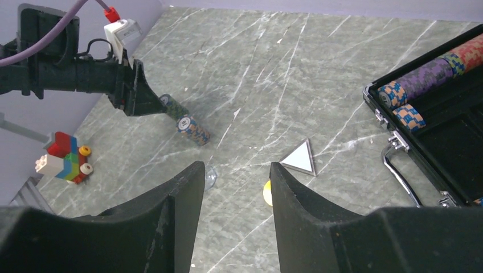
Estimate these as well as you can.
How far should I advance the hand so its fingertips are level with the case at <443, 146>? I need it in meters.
About 0.125 meters, forward only.
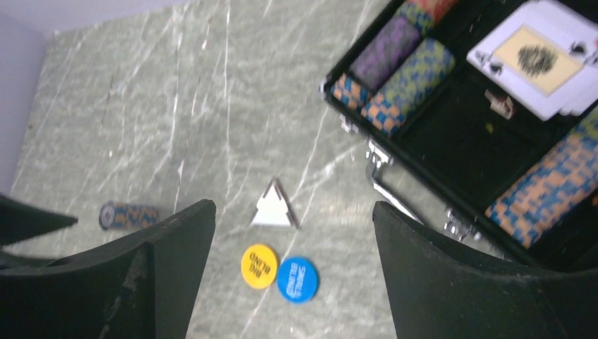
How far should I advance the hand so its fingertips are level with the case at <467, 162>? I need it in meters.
About 0.107 meters, forward only.
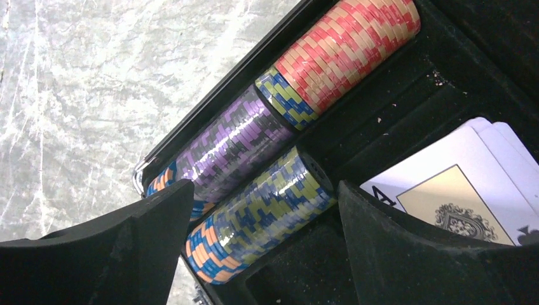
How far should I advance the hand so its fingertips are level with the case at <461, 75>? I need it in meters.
About 0.037 meters, forward only.
